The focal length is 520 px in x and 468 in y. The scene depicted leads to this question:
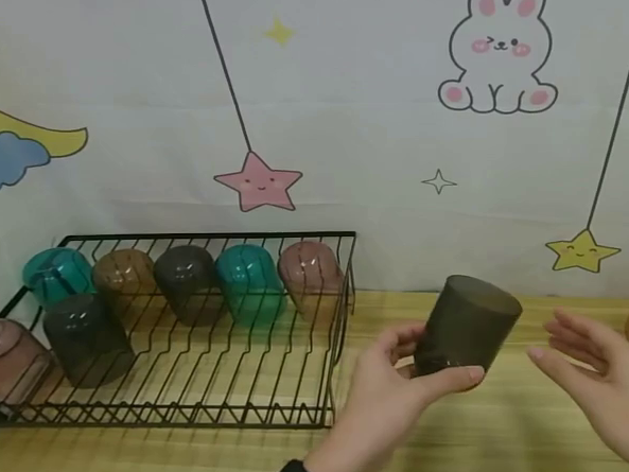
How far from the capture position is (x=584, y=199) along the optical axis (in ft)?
1.826

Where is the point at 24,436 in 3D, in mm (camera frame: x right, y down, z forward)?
(-316, 245, 652)

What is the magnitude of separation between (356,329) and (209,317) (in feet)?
0.608

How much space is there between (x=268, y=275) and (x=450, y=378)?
347 millimetres

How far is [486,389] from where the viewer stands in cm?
63.3

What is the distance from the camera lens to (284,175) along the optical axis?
640 mm

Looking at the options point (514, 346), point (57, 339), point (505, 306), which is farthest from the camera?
point (514, 346)

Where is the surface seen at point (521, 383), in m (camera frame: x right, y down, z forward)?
(0.258, 0.205, 0.631)

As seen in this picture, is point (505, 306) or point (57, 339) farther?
point (57, 339)

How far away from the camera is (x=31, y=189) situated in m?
0.701

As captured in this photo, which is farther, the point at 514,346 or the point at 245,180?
the point at 514,346

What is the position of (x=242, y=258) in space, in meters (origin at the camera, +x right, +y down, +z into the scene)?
(-0.092, 0.032, 0.706)

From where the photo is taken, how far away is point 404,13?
467mm

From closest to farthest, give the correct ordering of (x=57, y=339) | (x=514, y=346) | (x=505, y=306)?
(x=505, y=306) < (x=57, y=339) < (x=514, y=346)

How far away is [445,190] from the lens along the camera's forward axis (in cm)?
60.2

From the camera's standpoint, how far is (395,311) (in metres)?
0.707

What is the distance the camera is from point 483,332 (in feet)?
1.476

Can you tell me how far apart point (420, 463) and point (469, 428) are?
0.241 feet

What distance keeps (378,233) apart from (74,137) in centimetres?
38.2

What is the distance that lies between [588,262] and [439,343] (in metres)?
0.292

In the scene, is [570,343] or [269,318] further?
[269,318]

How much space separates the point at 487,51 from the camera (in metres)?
0.466

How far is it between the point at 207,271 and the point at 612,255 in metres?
0.509
